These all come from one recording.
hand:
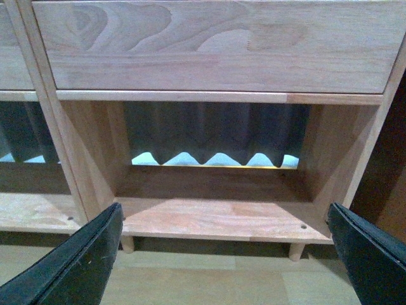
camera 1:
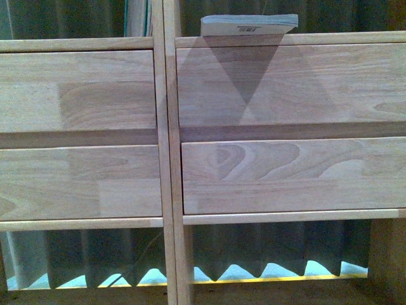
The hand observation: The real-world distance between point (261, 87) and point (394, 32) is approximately 17.3 cm.
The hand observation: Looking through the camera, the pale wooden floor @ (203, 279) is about 64.4 cm away.
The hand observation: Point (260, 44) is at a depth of 32.9 cm.
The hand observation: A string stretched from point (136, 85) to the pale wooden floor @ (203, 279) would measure 51.2 cm.
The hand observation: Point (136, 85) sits 36.7 cm from the camera.
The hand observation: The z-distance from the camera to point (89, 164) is 53.3 cm.
